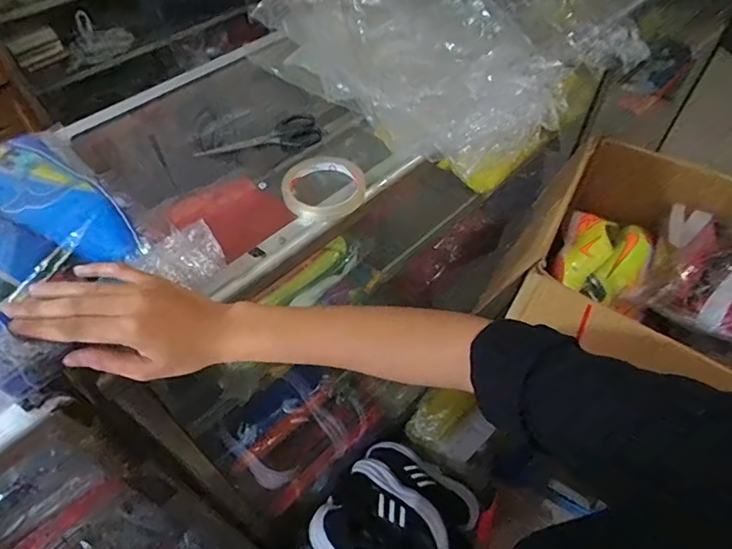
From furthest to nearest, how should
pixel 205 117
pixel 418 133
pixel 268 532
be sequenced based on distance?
pixel 205 117 → pixel 268 532 → pixel 418 133

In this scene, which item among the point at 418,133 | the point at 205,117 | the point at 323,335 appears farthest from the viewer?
the point at 205,117

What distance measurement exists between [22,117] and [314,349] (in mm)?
1491

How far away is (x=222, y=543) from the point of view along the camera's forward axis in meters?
0.959

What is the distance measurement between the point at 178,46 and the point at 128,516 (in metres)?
1.688

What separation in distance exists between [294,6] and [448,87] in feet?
0.900

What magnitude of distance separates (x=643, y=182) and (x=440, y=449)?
78.4 centimetres

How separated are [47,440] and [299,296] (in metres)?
0.305

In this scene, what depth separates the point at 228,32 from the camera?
2058 millimetres

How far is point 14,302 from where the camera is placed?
1.176 ft

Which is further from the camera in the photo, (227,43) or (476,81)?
(227,43)

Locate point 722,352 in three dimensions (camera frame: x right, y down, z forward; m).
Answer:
(0.553, 0.120, 0.764)

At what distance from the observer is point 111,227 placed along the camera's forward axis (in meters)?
0.423

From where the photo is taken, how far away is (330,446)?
1.179 meters

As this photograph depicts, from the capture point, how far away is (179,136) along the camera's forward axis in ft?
7.705

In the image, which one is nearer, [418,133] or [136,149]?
[418,133]

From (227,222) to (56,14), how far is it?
4.430ft

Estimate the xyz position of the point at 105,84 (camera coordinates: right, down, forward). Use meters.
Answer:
(-0.919, -0.669, 1.742)

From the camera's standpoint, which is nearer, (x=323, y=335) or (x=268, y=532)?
(x=323, y=335)

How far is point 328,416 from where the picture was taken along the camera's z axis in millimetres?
1201

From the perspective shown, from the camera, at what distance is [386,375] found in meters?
0.417

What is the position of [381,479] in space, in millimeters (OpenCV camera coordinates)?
(34, 455, 1095)

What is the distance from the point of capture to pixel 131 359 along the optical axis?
0.375 metres
